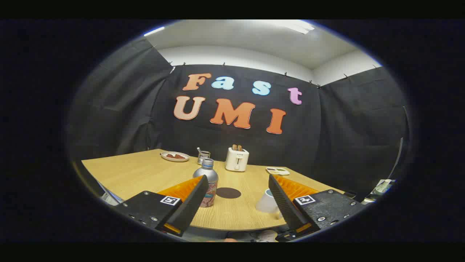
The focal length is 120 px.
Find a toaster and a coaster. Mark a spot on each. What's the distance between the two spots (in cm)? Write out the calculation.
Toaster: pixel (237, 159), depth ≈ 68.1 cm
Coaster: pixel (228, 193), depth ≈ 38.9 cm
Gap across the image ≈ 9.0 cm
Depth gap = 68.1 - 38.9 = 29.2 cm
Total distance = √(gap across the image² + depth gap²) = √(9.0² + 29.2²) = 30.6 cm
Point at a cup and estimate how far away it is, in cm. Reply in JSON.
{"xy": [267, 201], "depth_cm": 27.2}
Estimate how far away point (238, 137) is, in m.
0.985
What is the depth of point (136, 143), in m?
0.857
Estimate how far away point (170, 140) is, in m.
0.985
